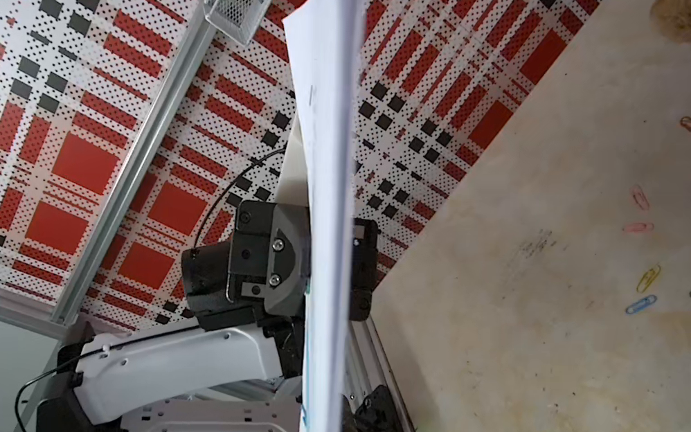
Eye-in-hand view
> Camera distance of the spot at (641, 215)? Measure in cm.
It's roughly 48.1 cm from the lens.
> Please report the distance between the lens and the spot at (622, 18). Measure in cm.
It's roughly 60.4 cm from the lens.
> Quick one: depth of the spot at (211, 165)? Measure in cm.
68.8 cm.
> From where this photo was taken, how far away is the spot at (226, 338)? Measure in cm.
Looks like 40.3 cm.
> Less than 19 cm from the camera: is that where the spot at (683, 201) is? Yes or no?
No
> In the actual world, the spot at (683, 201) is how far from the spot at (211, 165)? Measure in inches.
That's roughly 22.3 in.
